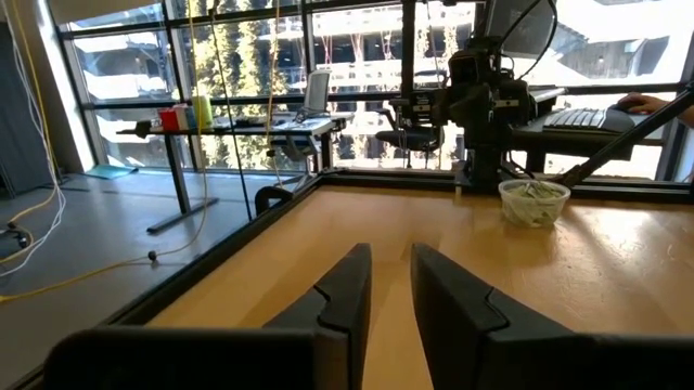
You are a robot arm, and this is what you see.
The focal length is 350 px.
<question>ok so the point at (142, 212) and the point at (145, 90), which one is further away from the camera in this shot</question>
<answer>the point at (145, 90)</answer>
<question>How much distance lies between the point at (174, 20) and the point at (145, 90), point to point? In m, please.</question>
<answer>0.86 meters</answer>
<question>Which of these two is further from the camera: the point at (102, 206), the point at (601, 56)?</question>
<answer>the point at (102, 206)</answer>
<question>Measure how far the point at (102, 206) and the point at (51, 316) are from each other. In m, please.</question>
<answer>1.81 meters</answer>
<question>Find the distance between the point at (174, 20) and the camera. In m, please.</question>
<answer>3.48 meters</answer>
